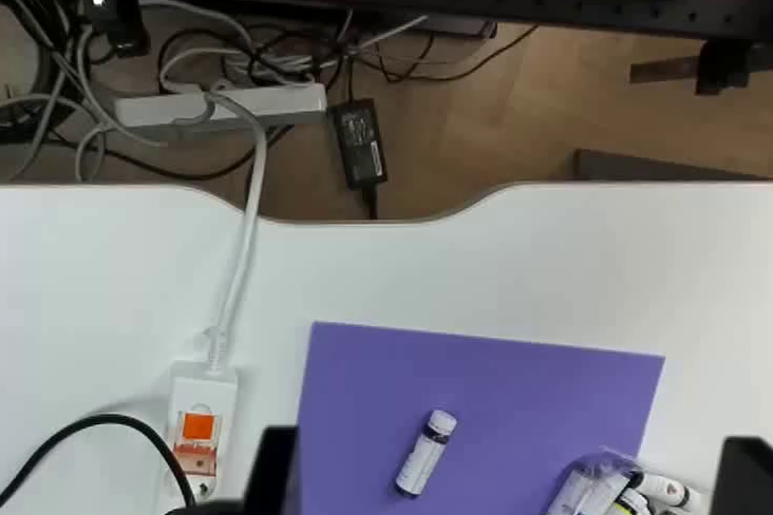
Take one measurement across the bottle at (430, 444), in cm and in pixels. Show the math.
Real size ≈ 8.1 cm
Edges: (403, 495), (447, 413)
Apparent size = sqrt((447 - 403)^2 + (495 - 413)^2) = 93 px
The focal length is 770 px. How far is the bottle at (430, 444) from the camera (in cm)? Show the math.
Distance = focal length * real size / apparent size = 770 * 8.1 / 93 = 67.1 cm
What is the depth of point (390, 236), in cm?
61.5
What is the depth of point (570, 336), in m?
0.679
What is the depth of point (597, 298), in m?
0.672
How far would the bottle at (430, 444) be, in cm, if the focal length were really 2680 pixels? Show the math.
Distance = focal length * real size / apparent size = 2680 * 8.1 / 93 = 233.4 cm
